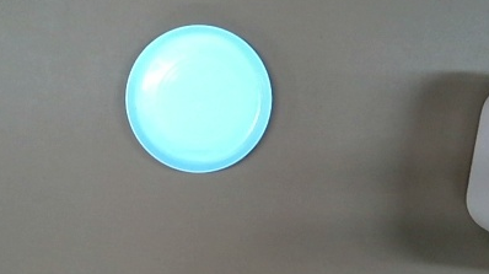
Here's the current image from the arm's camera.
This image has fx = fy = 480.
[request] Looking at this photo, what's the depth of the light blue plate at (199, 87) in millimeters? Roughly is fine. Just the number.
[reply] 614
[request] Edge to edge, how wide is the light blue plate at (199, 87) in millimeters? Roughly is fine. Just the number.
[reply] 185
